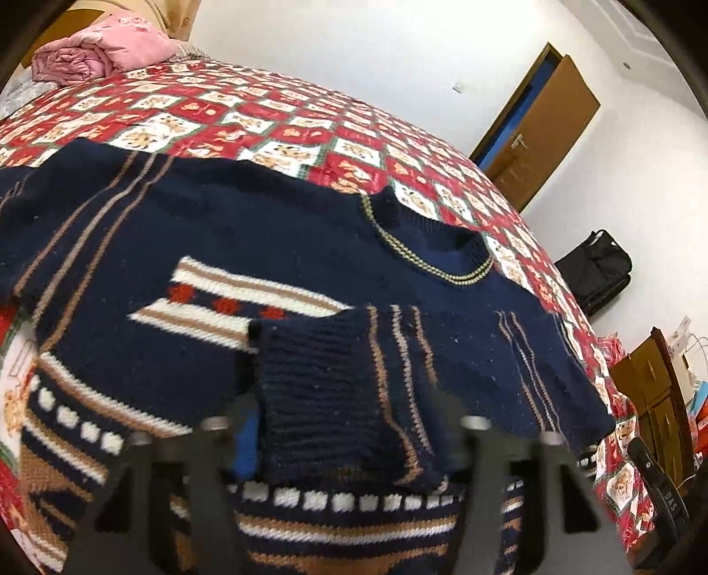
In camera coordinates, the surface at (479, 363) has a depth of 16.5 cm.
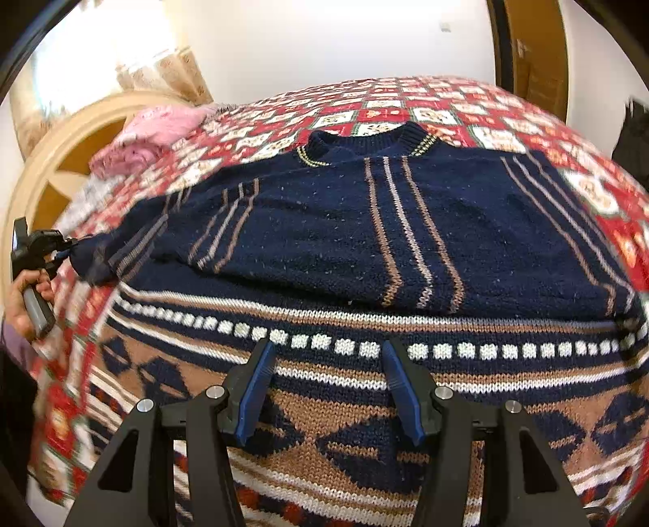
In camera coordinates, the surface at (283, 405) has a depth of 11.0 cm.
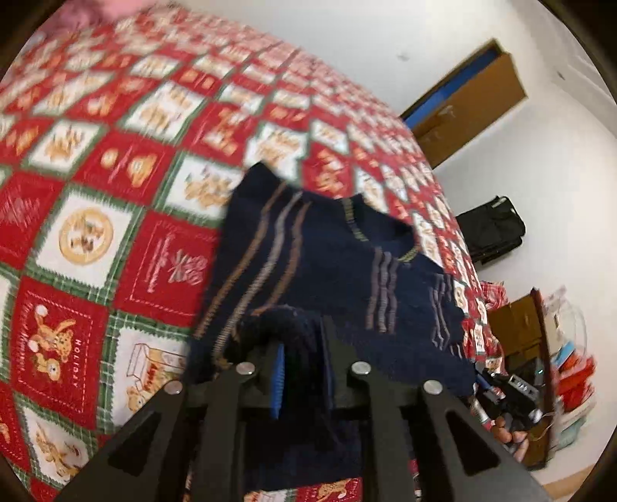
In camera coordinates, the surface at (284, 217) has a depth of 22.7 cm.
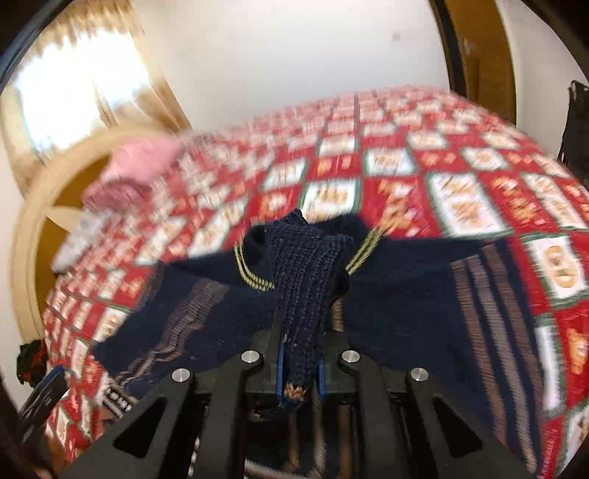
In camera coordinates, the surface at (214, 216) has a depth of 40.1 cm.
